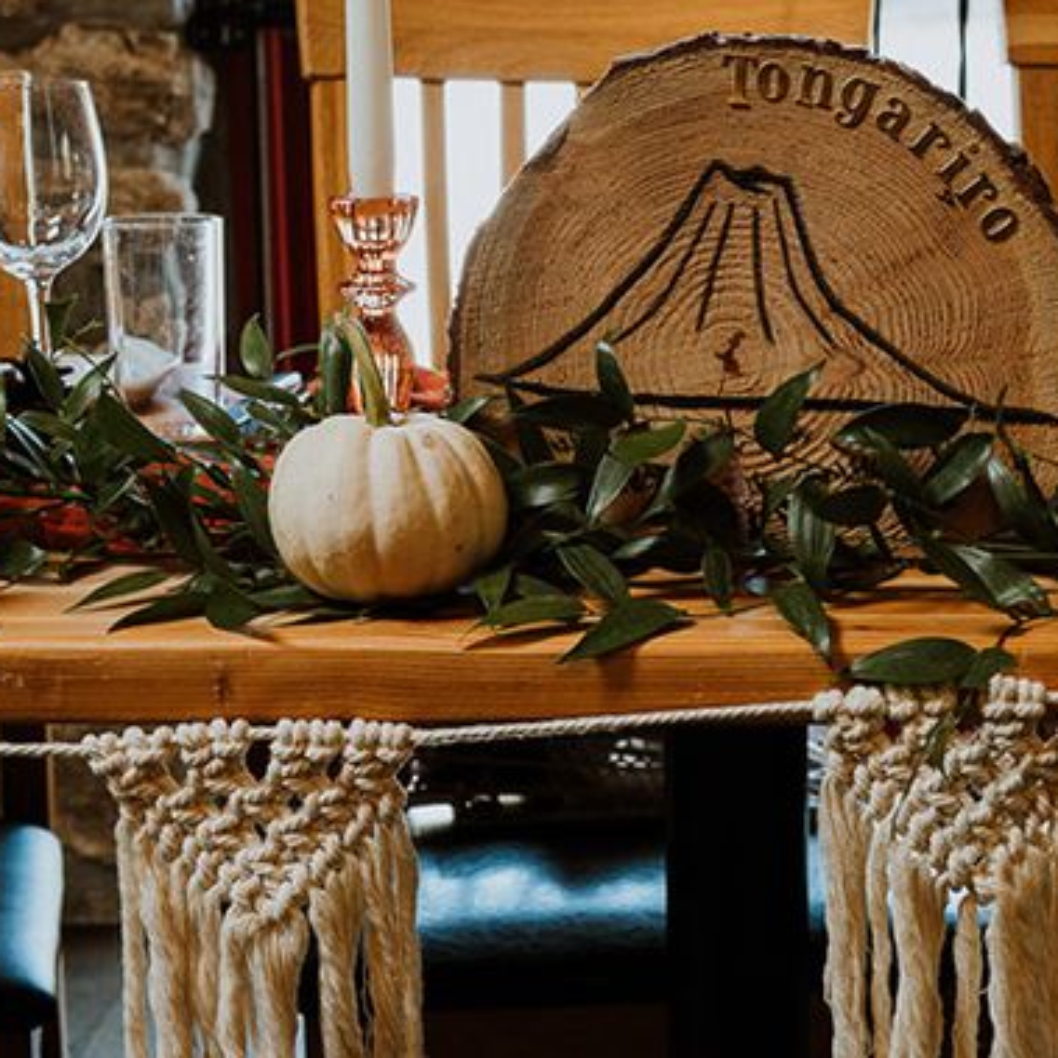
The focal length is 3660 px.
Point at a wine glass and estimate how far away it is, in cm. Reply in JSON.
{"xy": [34, 180], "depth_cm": 209.6}
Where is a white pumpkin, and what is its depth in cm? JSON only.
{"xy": [386, 506], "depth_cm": 159.0}
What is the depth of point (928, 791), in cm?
155.1
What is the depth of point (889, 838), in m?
1.565
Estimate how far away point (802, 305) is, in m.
1.703
